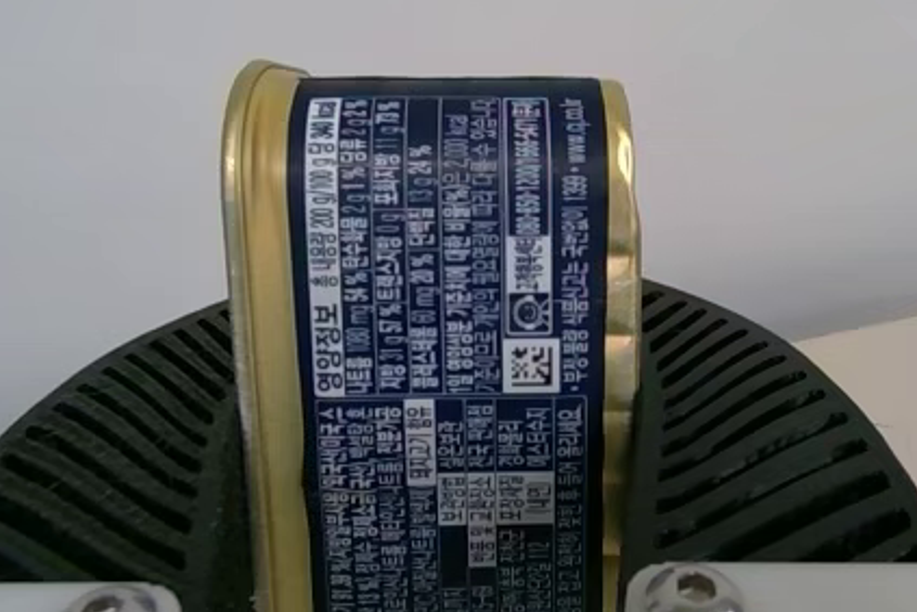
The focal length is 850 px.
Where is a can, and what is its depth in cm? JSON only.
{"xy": [436, 246], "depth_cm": 9.6}
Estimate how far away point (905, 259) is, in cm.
58.9
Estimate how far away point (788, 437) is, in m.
0.09
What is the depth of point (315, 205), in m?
0.09
